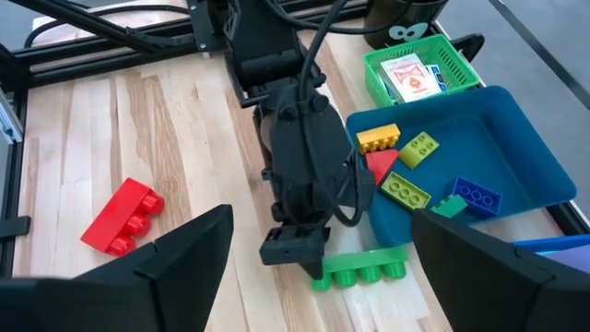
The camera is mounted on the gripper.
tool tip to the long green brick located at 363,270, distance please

about 29.7 centimetres

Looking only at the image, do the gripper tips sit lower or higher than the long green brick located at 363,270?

higher

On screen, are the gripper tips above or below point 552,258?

above

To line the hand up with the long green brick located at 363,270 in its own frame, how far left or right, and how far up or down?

right 7.4 centimetres, down 19.7 centimetres

